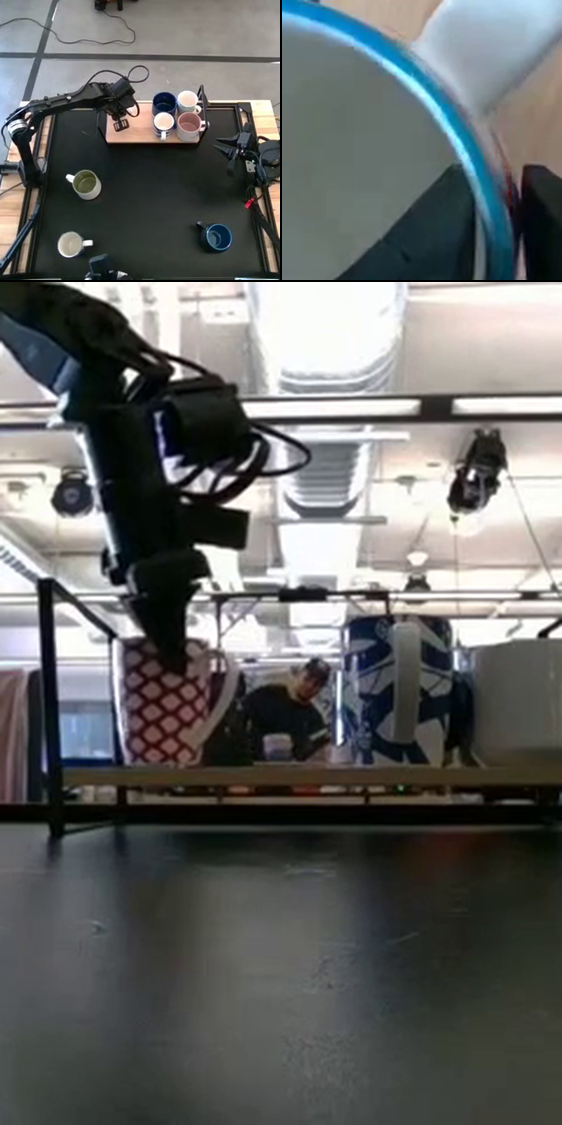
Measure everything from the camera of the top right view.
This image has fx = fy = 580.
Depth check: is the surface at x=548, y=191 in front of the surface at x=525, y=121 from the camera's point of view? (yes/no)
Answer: Yes
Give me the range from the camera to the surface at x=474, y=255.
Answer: Approx. 86 mm
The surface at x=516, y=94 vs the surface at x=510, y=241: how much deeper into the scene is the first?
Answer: Approx. 100 mm
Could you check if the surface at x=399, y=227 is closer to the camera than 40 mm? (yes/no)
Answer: No
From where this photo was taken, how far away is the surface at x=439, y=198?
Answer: Approx. 89 mm
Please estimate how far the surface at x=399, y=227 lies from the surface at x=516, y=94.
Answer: Approx. 116 mm
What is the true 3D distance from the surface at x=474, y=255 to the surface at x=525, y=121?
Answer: Approx. 106 mm
